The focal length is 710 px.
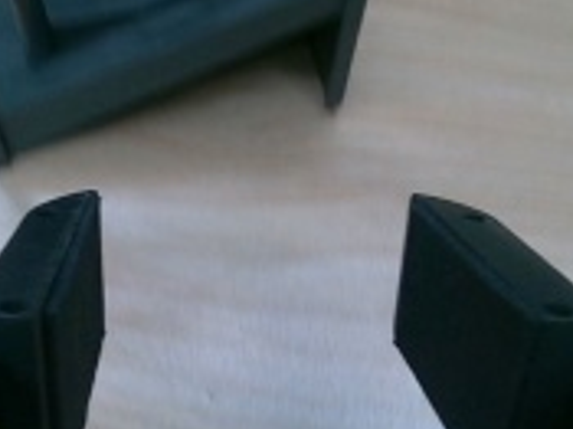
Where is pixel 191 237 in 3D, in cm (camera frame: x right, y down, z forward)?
(-2.3, 0.6, 17.2)

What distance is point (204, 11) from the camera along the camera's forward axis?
0.169 metres

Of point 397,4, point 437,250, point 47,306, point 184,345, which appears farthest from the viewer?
point 397,4

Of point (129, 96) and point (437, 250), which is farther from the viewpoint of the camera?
point (129, 96)

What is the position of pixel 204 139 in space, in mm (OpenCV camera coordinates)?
(-22, -20, 189)

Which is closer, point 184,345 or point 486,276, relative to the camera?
point 486,276

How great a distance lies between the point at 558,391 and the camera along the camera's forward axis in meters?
0.078

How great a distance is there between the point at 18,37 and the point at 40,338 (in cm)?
12.4

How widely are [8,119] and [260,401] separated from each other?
90 mm

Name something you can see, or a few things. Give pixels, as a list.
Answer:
- dark wire basket [158, 44]

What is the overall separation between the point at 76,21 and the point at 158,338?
81 millimetres

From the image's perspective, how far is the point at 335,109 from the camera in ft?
0.649

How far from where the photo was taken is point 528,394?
0.078 m

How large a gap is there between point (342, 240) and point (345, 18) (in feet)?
0.178

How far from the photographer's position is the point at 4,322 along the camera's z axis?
7.0 centimetres

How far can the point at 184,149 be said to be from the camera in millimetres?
186

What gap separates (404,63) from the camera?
0.209 metres

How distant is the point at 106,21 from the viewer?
0.172m
